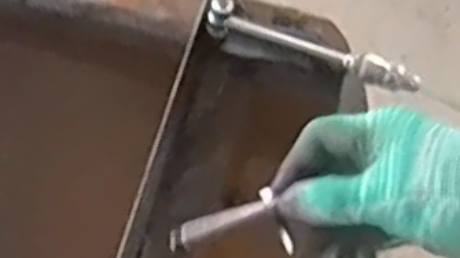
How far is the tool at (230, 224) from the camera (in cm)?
50.6
